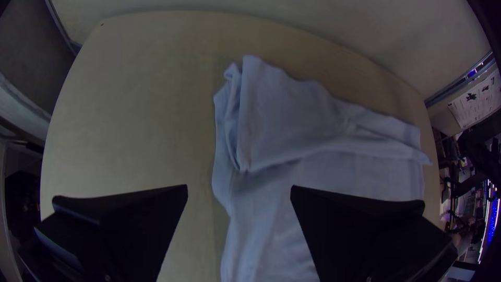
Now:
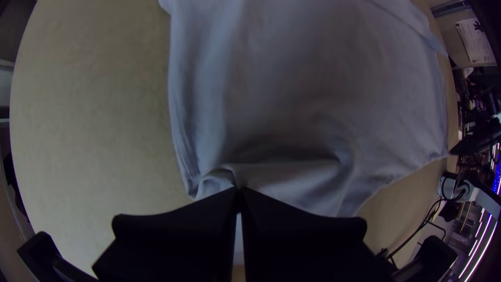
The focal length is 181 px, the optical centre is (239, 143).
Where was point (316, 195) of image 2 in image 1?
out of view
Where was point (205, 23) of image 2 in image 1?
[247, 216]
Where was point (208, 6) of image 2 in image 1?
[250, 201]
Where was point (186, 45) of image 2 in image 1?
[233, 231]
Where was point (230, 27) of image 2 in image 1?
[263, 220]
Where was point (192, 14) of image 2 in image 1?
[238, 207]
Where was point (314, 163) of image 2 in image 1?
out of view
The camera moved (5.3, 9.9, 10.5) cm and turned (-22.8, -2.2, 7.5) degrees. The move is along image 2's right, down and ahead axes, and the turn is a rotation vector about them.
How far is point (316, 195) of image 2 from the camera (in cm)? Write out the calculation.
Match in image 1: out of view, so can't triangulate
Depth ~ 16.0 cm
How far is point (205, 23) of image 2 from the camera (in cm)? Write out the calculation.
Match in image 1: (247, 216)
Lens distortion: too large to triangulate
Depth ~ 12.4 cm
